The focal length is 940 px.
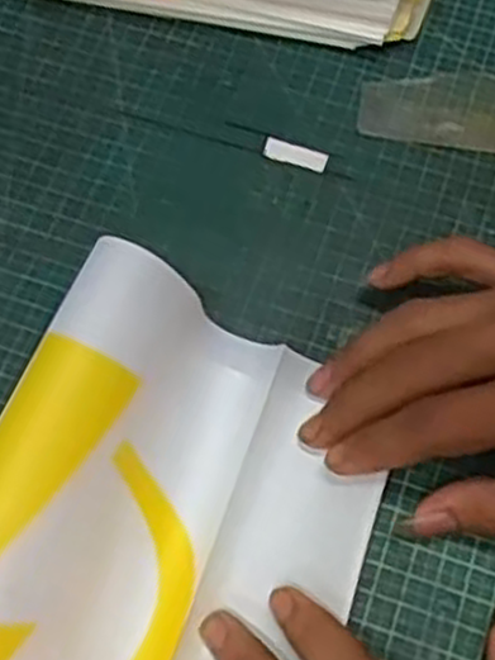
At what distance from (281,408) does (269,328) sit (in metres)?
0.033

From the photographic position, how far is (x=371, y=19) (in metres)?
0.401

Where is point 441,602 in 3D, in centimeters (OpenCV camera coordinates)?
(6.7, 9.4, 33.4)

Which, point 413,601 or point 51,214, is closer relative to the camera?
point 413,601

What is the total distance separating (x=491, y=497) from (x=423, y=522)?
0.026m

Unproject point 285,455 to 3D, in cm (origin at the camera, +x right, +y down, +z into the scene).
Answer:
(1.4, 4.6, 35.6)

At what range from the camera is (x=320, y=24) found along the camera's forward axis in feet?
1.338

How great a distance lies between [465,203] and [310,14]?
0.109m

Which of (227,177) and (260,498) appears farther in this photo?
(227,177)

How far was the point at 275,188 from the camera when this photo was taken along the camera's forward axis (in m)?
0.397

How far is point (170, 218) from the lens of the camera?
15.65 inches

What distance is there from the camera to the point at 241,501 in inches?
14.01

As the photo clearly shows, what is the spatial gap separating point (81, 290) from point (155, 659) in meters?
0.127

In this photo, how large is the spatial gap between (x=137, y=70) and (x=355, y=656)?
10.41 inches

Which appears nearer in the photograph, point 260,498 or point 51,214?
point 260,498

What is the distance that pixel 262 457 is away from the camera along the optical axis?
0.359 m

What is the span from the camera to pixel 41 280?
0.390 meters

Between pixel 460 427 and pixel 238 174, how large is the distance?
157 mm

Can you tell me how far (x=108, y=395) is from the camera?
1.041ft

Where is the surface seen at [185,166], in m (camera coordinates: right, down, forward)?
(-0.027, -0.071, 0.406)

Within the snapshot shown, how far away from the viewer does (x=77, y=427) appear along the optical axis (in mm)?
313
